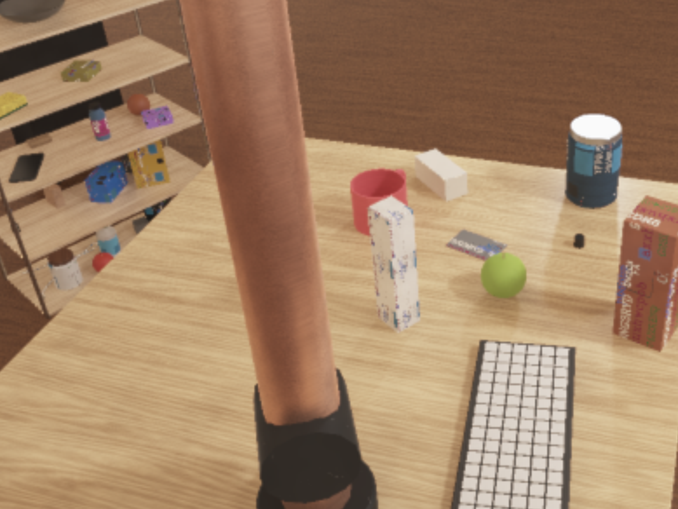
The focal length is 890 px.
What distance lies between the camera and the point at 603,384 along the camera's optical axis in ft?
3.70

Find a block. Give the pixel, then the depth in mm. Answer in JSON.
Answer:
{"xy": [441, 175], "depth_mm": 1498}

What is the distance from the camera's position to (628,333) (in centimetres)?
118.2

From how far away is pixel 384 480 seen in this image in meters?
1.05

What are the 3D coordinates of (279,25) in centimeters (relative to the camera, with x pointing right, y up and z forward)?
(-4.3, 17.1, 66.7)

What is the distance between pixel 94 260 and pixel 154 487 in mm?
1770

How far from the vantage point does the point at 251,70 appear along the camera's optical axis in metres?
0.67

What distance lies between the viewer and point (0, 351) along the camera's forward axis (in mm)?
2564

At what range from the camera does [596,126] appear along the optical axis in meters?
1.40

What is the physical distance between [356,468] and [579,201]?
2.366 feet

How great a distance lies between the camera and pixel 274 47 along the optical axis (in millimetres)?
670

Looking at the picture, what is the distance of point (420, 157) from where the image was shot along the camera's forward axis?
61.08 inches

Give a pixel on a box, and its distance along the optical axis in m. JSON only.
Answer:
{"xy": [652, 271], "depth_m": 1.100}

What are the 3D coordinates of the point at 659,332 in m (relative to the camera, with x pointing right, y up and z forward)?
(0.426, -0.104, 1.144)

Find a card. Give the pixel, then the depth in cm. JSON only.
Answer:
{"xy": [476, 244], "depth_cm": 139.9}

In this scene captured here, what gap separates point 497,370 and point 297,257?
18.33 inches
